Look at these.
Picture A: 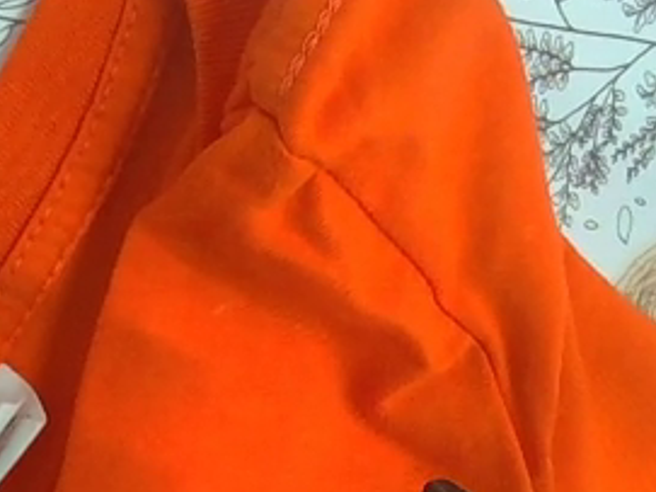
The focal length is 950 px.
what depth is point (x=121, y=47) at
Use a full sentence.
Point (x=121, y=47) sits 169 mm from the camera.
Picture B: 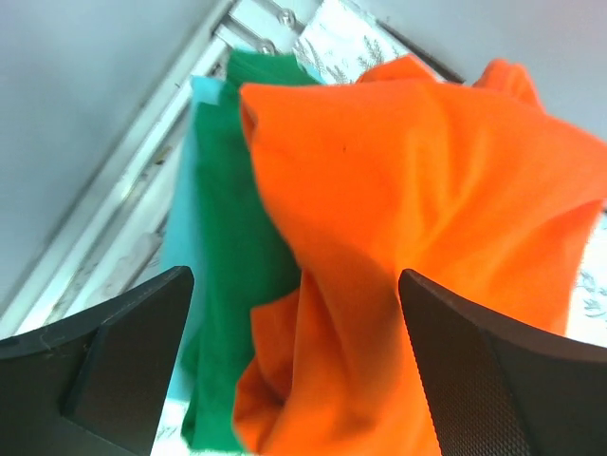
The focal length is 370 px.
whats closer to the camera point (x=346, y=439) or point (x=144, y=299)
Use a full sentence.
Out of point (x=346, y=439) and point (x=144, y=299), closest to the camera is point (x=144, y=299).
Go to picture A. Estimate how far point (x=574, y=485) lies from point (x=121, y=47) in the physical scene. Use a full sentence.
A string stretched from point (x=121, y=47) to point (x=574, y=485) would measure 152 mm.
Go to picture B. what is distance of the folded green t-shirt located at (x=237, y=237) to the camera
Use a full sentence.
Measured from the camera, the folded green t-shirt located at (x=237, y=237) is 188 mm away.
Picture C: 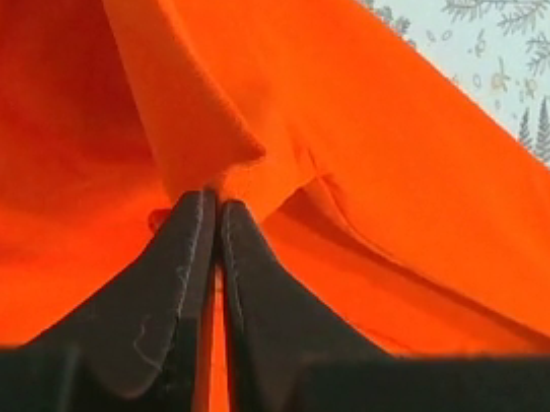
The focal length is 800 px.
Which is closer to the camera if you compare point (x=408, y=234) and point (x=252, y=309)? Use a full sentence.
Between point (x=408, y=234) and point (x=252, y=309), the one more in the foreground is point (x=252, y=309).
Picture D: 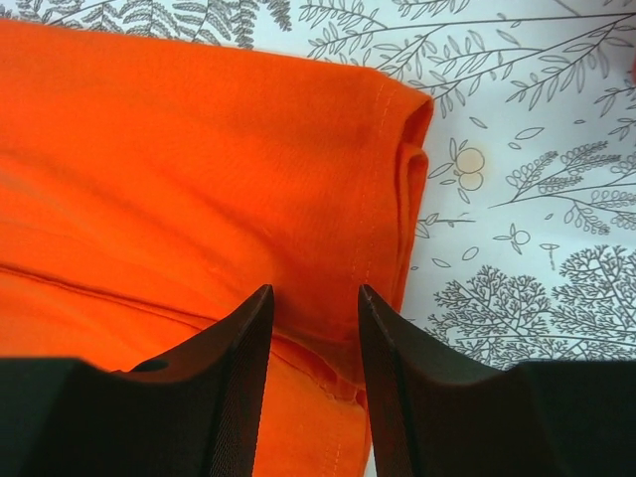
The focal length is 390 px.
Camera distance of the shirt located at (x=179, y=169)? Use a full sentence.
The distance between the camera and the shirt located at (x=179, y=169) comes out to 180 mm.
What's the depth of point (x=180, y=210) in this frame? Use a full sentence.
Point (x=180, y=210) is at a depth of 184 mm.
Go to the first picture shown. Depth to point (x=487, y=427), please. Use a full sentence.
Point (x=487, y=427) sits 214 mm from the camera.
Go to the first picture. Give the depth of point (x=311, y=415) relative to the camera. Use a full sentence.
From the lens, point (x=311, y=415) is about 201 mm away.
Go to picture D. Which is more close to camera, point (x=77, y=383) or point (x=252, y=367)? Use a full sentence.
Between point (x=77, y=383) and point (x=252, y=367), the one more in the foreground is point (x=77, y=383).
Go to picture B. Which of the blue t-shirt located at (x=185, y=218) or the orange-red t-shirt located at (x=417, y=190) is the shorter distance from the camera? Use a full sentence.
Between the blue t-shirt located at (x=185, y=218) and the orange-red t-shirt located at (x=417, y=190), the one more in the foreground is the orange-red t-shirt.
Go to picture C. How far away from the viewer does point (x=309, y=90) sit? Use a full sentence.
The distance between the camera and point (x=309, y=90) comes out to 333 mm.
